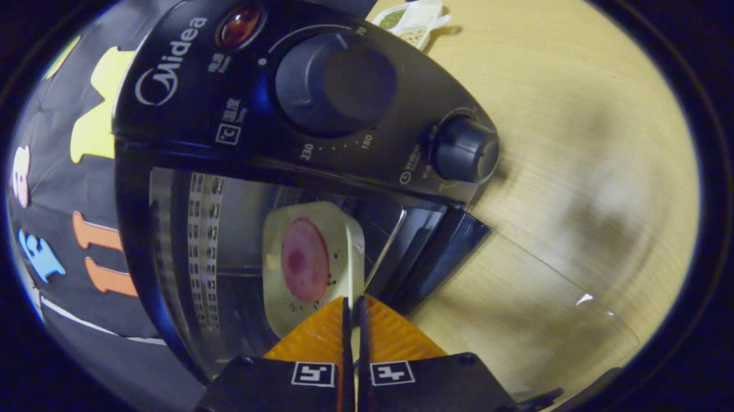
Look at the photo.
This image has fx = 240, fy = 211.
Distance (the plate near 308,268, the surface at 465,192)	0.142 m
closest between the surface at 374,366 and the surface at 465,192	the surface at 374,366
estimated depth of the plate near 308,268	0.187 m
d(the surface at 316,254, the surface at 326,291)	0.036 m
straight-line distance the surface at 429,323 to the surface at 448,237	0.097 m
lens-to-surface at 448,237 distance	0.167 m
sensor-to-surface at 326,291 distance	0.169 m
the surface at 429,323-the surface at 533,108 closer to camera	the surface at 533,108
